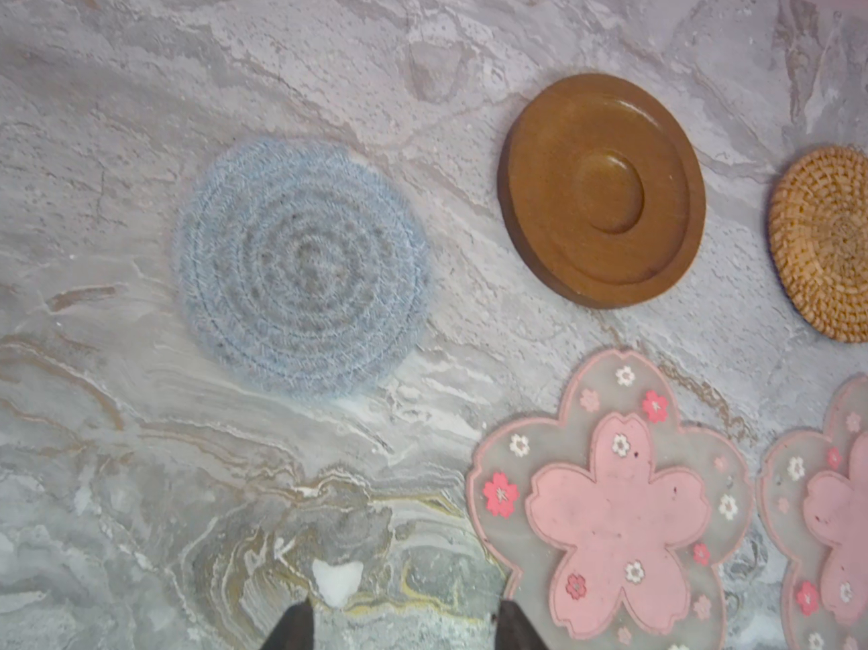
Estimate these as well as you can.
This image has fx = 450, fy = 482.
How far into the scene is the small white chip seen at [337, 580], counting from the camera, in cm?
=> 18.7
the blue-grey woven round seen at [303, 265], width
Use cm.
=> 10.7
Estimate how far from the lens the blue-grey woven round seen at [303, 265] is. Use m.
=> 0.194
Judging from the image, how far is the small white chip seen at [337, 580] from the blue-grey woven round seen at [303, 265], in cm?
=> 12.4
